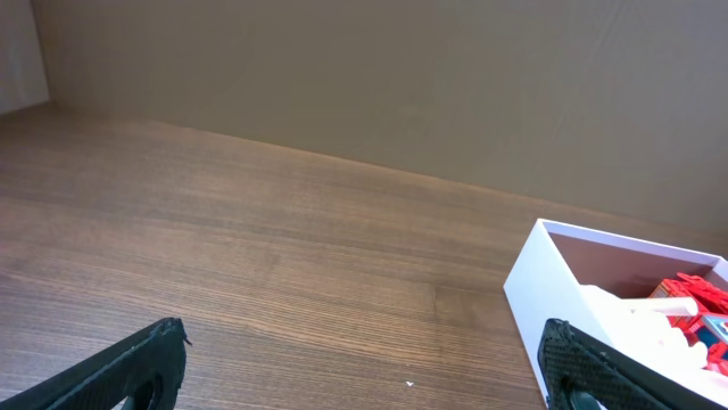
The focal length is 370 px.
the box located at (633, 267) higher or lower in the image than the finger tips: higher
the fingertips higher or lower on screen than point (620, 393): higher
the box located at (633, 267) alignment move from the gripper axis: right 275 mm, down 150 mm
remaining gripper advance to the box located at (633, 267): 240 mm
